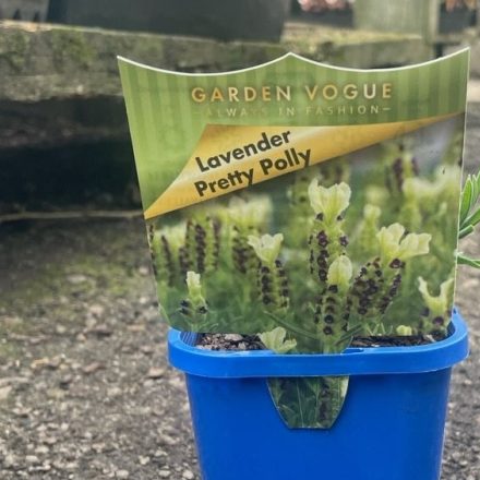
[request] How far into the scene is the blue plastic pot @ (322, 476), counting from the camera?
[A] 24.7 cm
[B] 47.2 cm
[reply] B
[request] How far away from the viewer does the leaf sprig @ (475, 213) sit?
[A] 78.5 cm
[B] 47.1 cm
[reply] B
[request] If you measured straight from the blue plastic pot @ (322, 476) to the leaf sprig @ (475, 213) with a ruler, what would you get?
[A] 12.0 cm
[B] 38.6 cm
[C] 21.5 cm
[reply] A
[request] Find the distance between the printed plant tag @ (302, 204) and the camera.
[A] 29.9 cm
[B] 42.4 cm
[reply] B
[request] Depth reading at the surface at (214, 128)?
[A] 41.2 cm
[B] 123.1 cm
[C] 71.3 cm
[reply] A
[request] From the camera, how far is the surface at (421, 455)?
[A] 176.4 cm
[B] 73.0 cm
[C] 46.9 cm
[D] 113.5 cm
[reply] C
